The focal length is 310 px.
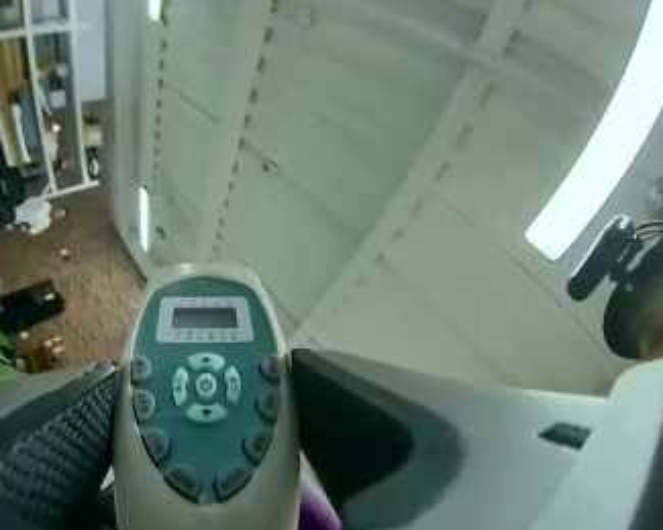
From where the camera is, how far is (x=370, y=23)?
5.067ft

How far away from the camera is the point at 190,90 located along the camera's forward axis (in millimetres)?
2610

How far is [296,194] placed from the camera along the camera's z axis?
2.467m

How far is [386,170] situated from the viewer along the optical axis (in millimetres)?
1956

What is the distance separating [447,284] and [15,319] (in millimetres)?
4848

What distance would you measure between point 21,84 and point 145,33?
1511 mm

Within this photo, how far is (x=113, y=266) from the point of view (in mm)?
4148

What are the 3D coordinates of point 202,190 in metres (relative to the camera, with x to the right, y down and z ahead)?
(-1.424, -0.836, 3.225)

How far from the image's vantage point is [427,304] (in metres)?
2.190

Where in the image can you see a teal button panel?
(205, 412)

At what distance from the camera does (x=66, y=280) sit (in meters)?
3.548

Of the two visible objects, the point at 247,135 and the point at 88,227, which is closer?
the point at 247,135

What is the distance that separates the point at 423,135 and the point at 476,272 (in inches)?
32.81

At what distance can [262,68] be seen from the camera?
2068 mm

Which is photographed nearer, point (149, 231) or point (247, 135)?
point (247, 135)

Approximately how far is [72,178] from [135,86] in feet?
5.025

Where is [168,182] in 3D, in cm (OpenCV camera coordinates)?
(-214.8, -109.3, 364.0)
